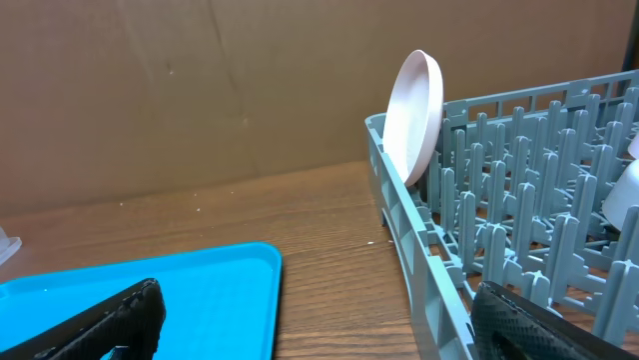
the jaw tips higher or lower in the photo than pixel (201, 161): Lower
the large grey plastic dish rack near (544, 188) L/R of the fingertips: Right
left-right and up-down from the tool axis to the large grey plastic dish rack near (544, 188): Right: 24.1 cm; down: 8.0 cm
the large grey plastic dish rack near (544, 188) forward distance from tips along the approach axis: 23.7 cm
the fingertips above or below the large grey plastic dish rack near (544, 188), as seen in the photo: Below
